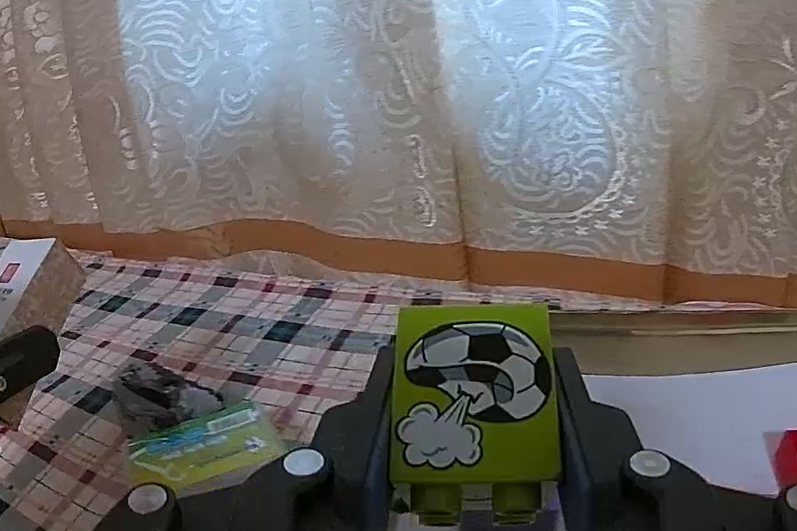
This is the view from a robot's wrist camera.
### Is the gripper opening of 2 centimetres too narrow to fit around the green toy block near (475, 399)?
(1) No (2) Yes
(2) Yes

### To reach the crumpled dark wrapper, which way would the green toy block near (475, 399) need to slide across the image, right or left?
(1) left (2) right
(1) left

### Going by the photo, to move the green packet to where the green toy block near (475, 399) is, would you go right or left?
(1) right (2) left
(1) right

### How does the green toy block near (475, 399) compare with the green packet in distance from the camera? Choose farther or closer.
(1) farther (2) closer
(2) closer

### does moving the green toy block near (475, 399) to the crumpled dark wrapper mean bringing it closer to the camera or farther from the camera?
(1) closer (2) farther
(2) farther

